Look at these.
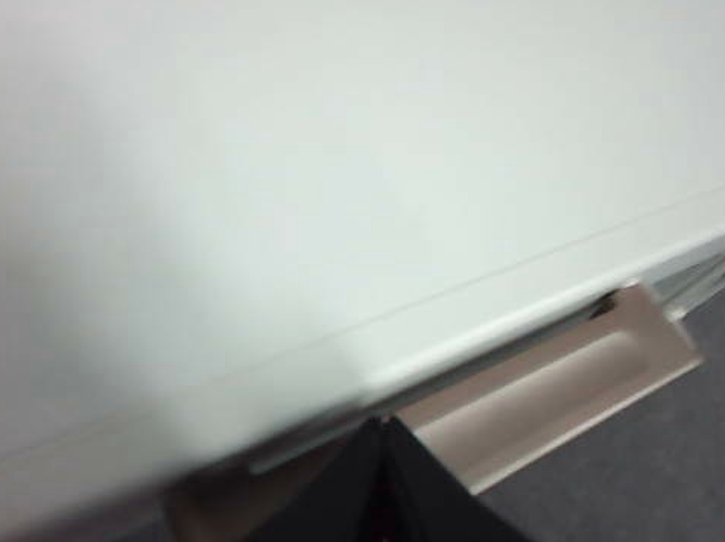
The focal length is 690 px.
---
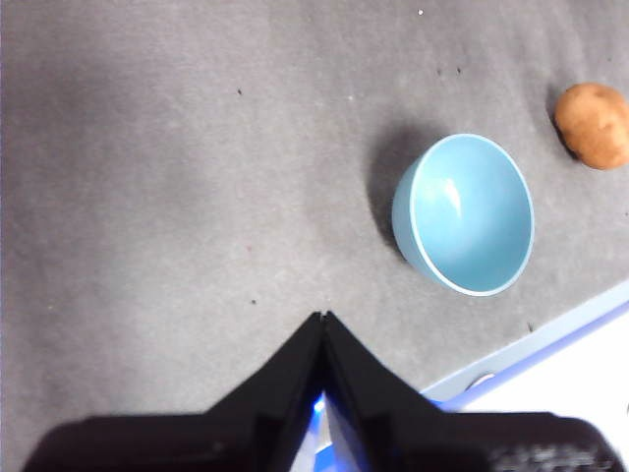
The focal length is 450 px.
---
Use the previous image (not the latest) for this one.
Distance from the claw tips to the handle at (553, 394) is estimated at six centimetres.
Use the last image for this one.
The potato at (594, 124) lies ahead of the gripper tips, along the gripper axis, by thirty-four centimetres.
